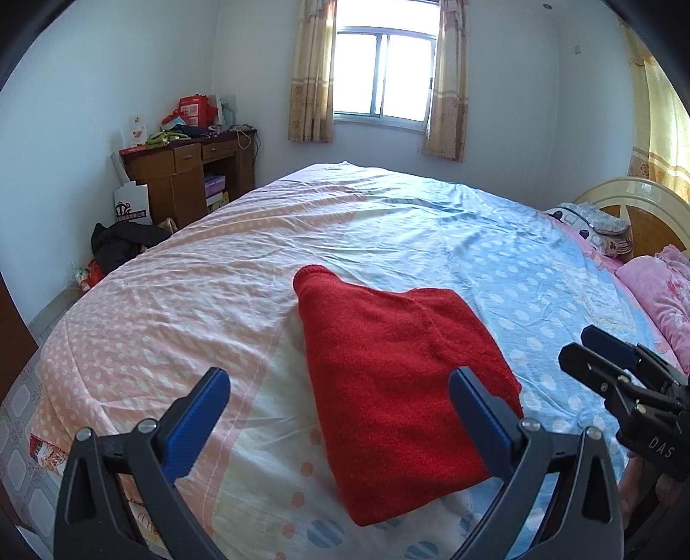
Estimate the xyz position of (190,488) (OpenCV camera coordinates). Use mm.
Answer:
(-118, 158, 144)

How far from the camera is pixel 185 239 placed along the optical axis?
458 mm

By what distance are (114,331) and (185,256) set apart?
0.193 meters

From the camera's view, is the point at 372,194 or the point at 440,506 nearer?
the point at 440,506

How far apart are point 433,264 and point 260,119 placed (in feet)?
7.828

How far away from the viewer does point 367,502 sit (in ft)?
0.431

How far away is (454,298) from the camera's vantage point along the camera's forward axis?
30.4cm

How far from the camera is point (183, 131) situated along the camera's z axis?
4.219 feet

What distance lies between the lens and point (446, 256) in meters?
0.502

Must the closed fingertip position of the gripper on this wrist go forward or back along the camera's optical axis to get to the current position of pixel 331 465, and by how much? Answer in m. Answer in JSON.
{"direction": "forward", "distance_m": 0.030}

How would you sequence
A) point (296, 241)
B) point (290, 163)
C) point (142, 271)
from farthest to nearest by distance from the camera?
1. point (290, 163)
2. point (296, 241)
3. point (142, 271)

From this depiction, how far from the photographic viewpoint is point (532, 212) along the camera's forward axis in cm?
109.8

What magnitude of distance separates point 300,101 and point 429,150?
3.822ft

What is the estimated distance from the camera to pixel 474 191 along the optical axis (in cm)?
126.1

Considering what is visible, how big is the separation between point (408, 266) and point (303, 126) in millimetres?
2047

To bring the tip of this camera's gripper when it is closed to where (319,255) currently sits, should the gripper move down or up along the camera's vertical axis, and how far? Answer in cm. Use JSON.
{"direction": "up", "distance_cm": 10.2}

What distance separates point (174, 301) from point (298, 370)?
19.7 cm

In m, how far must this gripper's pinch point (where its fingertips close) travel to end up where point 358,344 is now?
0.103

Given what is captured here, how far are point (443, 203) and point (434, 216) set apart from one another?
0.678 ft

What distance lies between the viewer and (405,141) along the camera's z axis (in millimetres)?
1926

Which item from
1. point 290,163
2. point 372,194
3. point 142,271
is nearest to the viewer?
point 142,271

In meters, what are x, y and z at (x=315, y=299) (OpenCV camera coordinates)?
(-0.022, 0.006, 0.272)

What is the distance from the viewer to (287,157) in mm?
2189

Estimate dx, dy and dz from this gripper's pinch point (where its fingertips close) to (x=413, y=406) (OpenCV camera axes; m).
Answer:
(0.060, 0.054, 0.057)

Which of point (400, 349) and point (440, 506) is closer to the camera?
point (440, 506)

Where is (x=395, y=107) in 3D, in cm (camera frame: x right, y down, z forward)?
(50.9, -162.5, 183.7)

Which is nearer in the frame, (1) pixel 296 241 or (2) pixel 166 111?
(1) pixel 296 241
